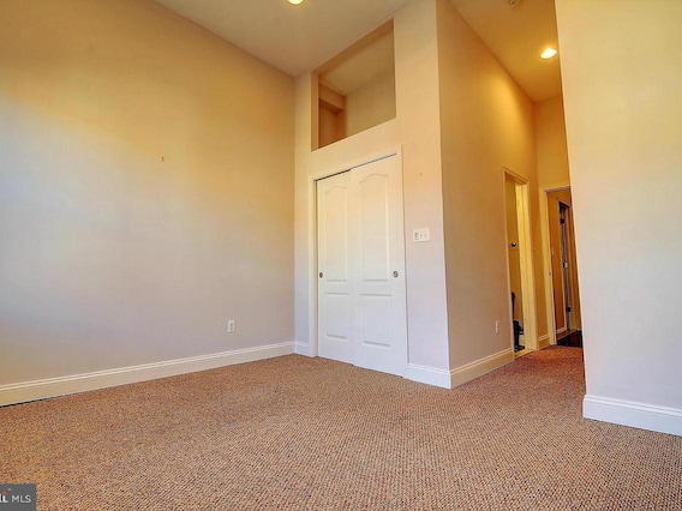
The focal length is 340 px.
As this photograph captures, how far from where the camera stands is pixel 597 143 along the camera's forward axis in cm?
206

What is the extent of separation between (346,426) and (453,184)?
2096mm

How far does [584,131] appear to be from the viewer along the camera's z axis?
2.10 m

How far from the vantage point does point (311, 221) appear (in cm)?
400

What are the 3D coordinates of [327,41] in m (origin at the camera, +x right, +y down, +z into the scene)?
(-0.15, -2.25, 3.59)

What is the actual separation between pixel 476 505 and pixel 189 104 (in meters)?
3.70

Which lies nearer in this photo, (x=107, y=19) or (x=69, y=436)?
(x=69, y=436)

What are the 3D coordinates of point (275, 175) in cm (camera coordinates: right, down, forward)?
(-77, -94, 404)

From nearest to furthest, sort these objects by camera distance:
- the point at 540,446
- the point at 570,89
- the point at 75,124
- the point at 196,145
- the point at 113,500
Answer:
the point at 113,500 < the point at 540,446 < the point at 570,89 < the point at 75,124 < the point at 196,145

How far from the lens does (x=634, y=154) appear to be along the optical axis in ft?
6.36

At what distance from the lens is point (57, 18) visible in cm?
259

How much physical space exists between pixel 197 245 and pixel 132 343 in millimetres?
1014

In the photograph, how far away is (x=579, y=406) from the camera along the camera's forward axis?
87.8 inches

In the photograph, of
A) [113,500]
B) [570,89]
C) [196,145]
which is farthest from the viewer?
[196,145]

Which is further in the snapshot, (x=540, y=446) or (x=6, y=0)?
(x=6, y=0)

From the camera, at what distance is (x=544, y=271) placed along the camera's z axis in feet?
14.8

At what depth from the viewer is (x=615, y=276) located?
1980mm

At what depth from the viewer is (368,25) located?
3.39 metres

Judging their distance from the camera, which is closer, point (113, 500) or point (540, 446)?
point (113, 500)

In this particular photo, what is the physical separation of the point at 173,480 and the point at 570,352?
166 inches

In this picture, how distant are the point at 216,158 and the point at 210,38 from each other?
1.23 m

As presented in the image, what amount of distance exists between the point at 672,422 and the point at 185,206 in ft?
12.3

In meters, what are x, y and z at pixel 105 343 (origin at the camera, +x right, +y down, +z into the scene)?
(-1.87, 0.70, 2.70)
